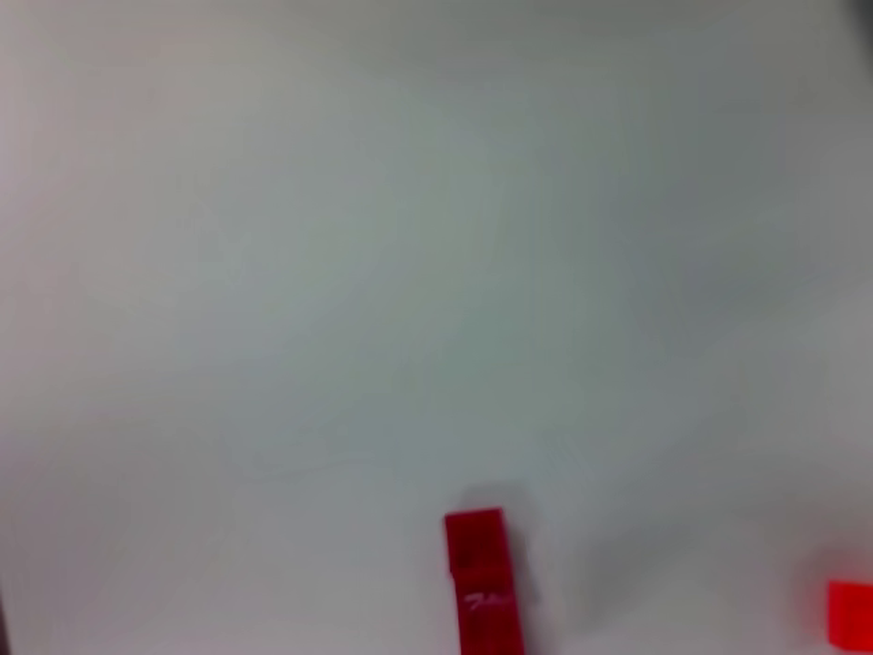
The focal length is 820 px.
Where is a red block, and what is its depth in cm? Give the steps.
Location: (480, 562)
Edges: (456, 588), (513, 580)
Apparent size = √((513 - 456)² + (588 - 580)²) = 58 px
True size ≈ 1.5 cm
Depth = focal length × true size / apparent size = 820 × 1.5 / 58 = 21.2 cm
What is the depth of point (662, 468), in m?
0.22
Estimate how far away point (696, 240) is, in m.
0.23
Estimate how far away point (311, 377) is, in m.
0.23
